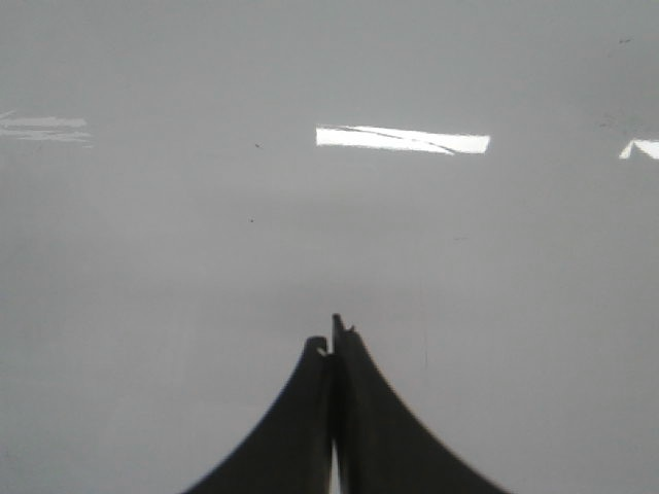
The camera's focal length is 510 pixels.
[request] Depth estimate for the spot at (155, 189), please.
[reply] Maybe 0.393 m.
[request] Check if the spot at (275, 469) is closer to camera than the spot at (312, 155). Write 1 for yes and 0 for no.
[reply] 1
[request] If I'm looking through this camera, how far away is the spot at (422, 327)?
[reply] It's roughly 0.394 m from the lens.
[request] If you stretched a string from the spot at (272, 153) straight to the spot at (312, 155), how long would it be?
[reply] Somewhere around 0.031 m.
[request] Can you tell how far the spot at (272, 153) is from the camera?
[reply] I'd estimate 0.385 m.
